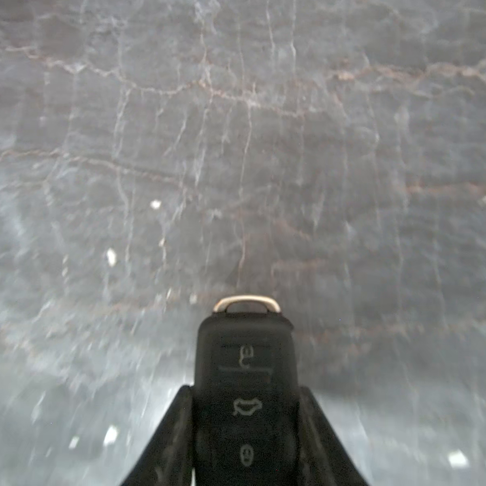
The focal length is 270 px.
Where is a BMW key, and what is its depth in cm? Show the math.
Pixel: (246, 387)
Opposite edges: (194, 390), (298, 390)
Size in the image = 298 − 194 = 104 px
Actual size ≈ 3.1 cm
Distance from the camera = focal length × actual size ÷ size in the image = 270 × 3.1 ÷ 104 = 8.0 cm
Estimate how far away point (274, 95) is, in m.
0.099
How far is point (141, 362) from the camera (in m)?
0.109
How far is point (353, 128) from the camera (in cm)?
9.8
